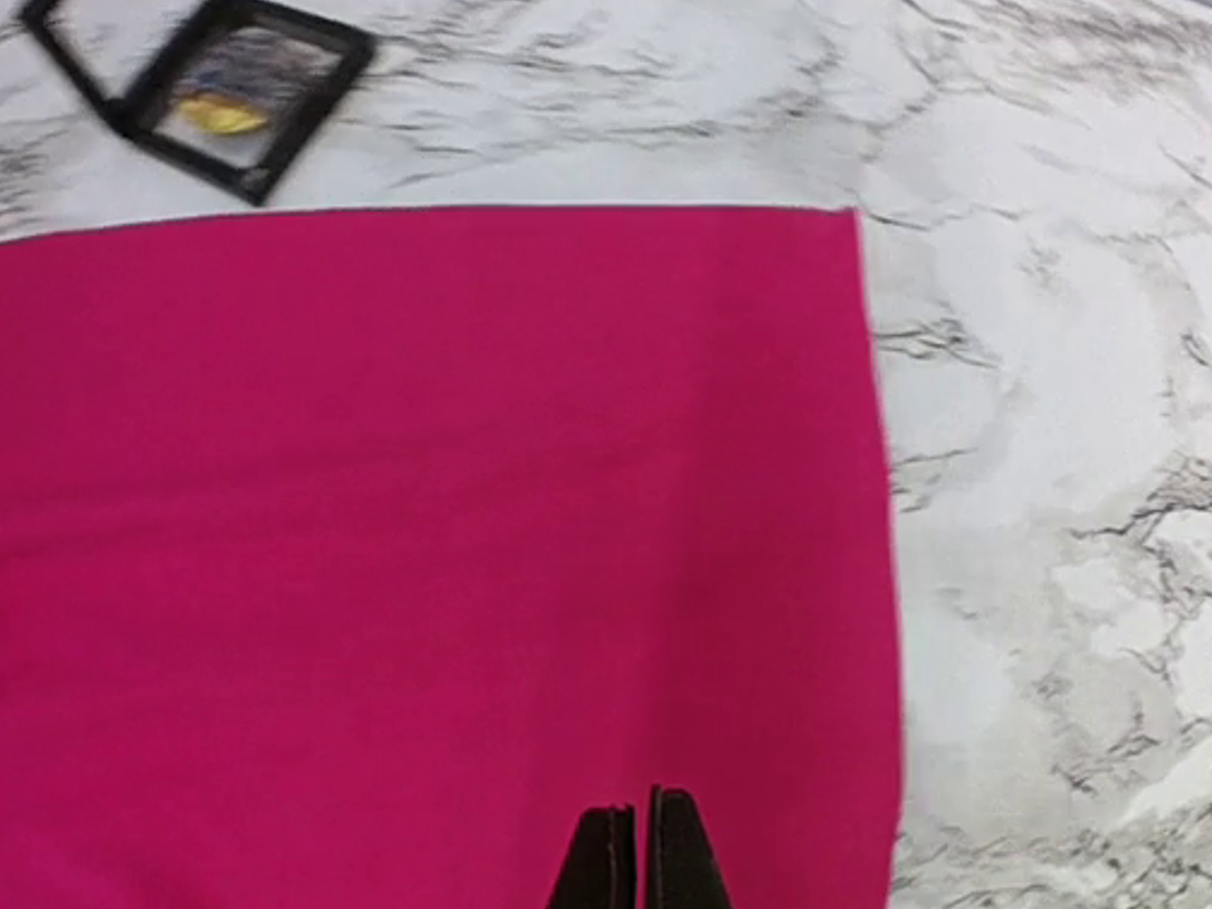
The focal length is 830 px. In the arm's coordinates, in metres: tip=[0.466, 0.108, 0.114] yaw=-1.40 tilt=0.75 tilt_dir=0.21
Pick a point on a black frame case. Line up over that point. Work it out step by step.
Black frame case: at (133, 114)
Spot straight below the gripper: (625, 759)
Offset right in the picture ≈ -0.166 m
Offset up in the picture ≈ 0.197 m
Picture right, in the arm's axes = (cos(yaw), sin(yaw)) = (cos(-1.40), sin(-1.40)) = (0.170, -0.985)
Picture up, in the arm's axes = (-sin(yaw), cos(yaw)) = (0.985, 0.170)
Move = offset right × picture right + offset up × picture up = -0.166 × (0.170, -0.985) + 0.197 × (0.985, 0.170) = (0.166, 0.197) m
Target = tip + move = (0.466, 0.108) + (0.166, 0.197) = (0.632, 0.305) m
Length of the move = √(0.166² + 0.197²) = 0.258 m
Lined up before the move (within 0.02 m)? 0.258 ≥ 0.02, so no
